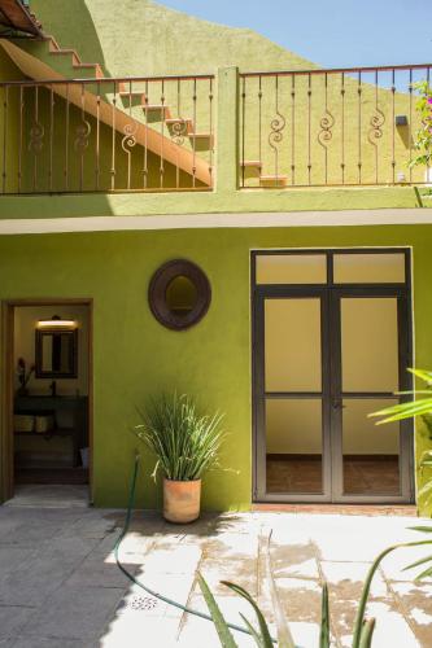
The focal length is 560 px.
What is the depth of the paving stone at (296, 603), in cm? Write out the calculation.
Edge pixels: (298, 579), (298, 622)
Actual size ~ 26.5 cm
Apparent size = 622 - 579 = 43 px
Distance = focal length * actual size / apparent size = 560 * 26.5 / 43 = 345.1 cm
